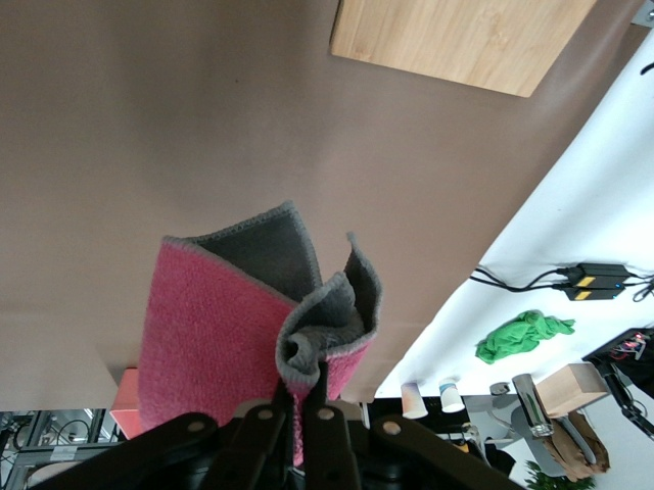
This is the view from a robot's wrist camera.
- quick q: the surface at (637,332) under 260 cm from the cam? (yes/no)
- Yes
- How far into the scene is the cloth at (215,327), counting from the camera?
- Around 18.6 cm
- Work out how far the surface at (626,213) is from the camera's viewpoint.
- Around 67.4 cm
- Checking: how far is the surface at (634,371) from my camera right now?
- Around 120.0 cm
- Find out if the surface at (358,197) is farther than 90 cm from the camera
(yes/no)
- No
